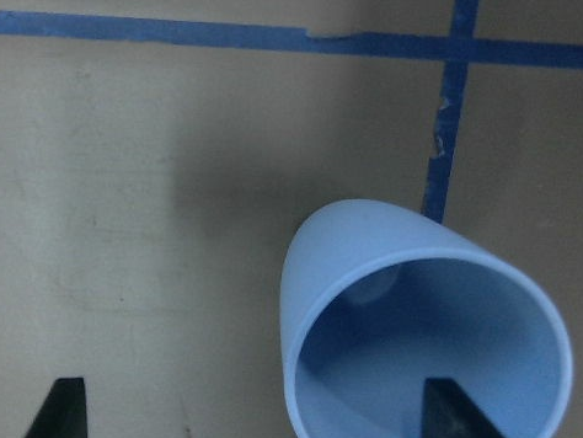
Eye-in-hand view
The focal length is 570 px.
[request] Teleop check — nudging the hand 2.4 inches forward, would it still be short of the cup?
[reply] Yes
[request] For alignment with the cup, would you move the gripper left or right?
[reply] Right
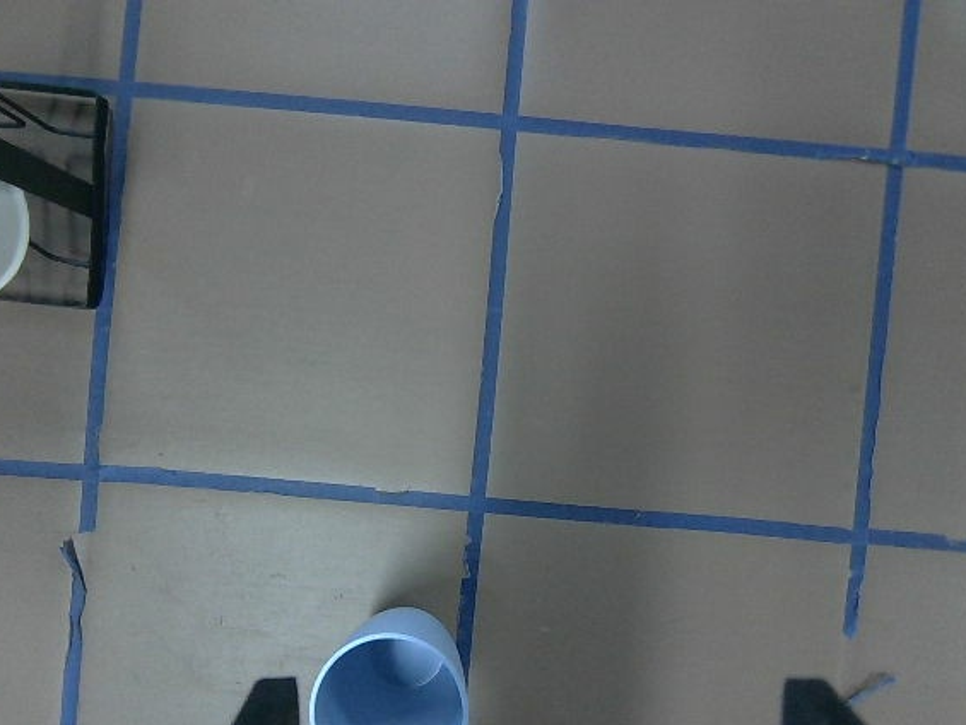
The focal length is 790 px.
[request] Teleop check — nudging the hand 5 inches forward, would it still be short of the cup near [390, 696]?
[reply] Yes
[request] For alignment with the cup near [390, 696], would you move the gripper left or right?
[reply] Left
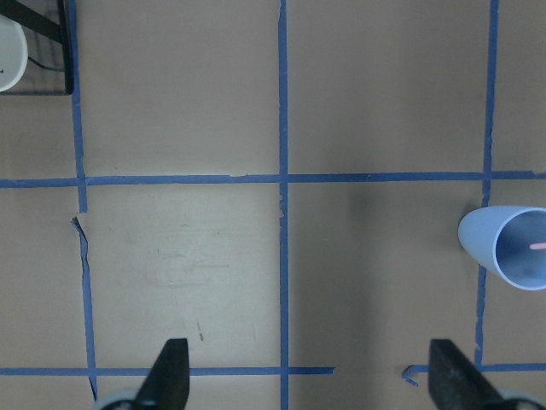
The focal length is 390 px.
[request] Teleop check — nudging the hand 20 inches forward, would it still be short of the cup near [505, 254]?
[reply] No
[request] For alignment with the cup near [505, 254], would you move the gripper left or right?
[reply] Right
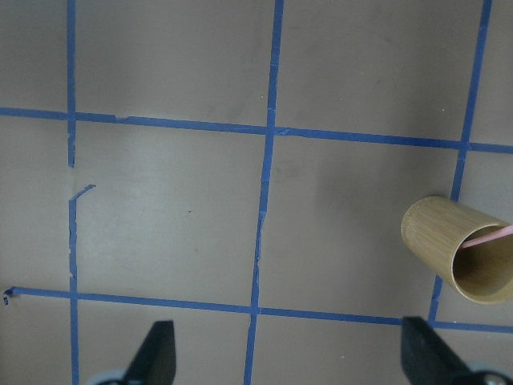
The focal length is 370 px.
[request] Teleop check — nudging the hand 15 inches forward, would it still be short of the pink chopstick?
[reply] No
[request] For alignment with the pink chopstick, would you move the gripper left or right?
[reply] Right
